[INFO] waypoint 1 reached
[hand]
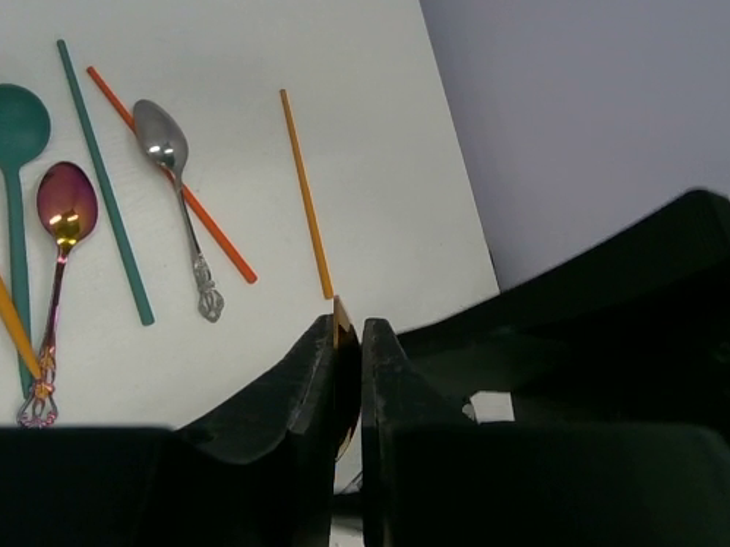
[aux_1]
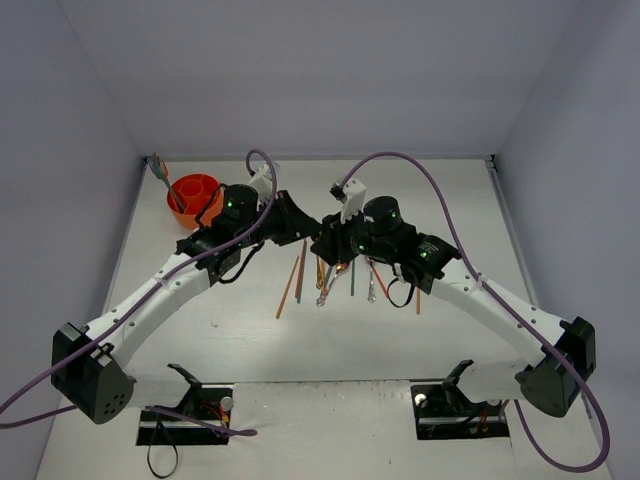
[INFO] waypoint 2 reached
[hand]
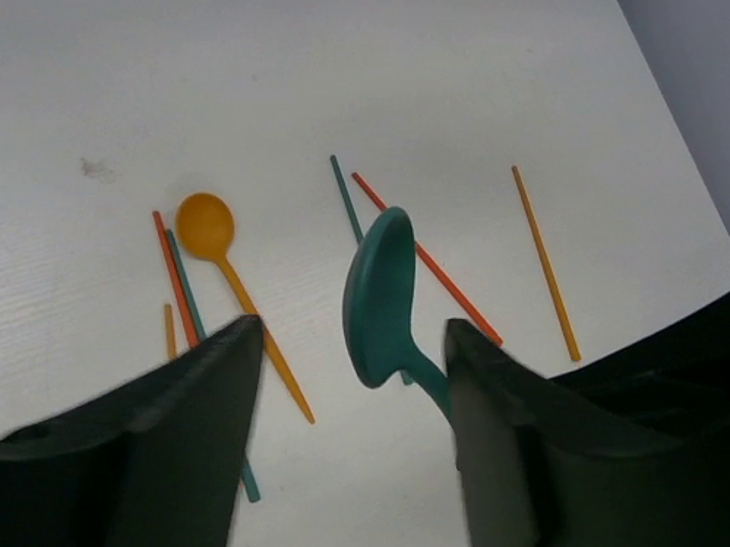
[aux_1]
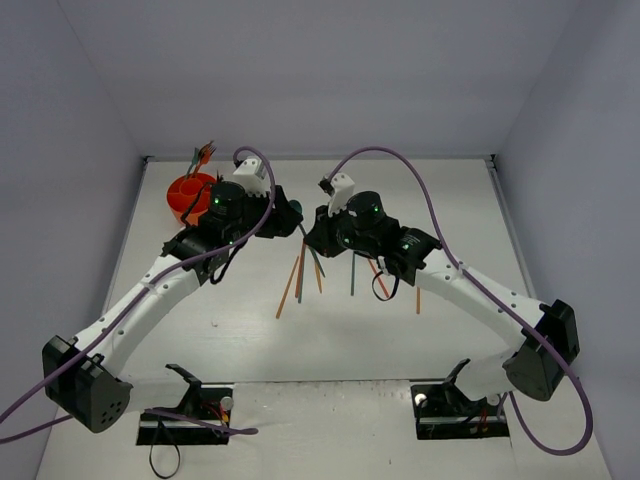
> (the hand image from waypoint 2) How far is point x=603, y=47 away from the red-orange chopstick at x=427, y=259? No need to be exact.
0.37 m
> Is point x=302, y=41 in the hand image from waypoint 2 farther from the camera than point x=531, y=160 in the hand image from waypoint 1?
no
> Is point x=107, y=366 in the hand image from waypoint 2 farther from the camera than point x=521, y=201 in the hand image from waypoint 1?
no
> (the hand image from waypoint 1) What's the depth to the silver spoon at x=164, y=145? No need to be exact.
0.39 m
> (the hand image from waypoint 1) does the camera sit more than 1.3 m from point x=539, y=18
no
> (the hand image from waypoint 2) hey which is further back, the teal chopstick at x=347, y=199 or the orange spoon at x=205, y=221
the teal chopstick
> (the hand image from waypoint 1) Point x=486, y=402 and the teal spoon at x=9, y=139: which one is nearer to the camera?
the teal spoon at x=9, y=139
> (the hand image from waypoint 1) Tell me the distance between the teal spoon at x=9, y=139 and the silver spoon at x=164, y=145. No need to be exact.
0.10 m
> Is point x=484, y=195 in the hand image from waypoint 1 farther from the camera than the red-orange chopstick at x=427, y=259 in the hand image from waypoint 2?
yes
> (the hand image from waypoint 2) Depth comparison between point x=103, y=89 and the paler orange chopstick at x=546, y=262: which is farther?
the paler orange chopstick at x=546, y=262
